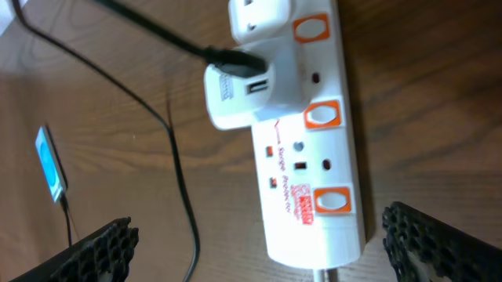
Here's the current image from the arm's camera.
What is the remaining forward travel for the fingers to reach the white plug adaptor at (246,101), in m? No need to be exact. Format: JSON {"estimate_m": 0.07}
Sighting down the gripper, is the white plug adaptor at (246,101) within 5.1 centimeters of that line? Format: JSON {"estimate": true}
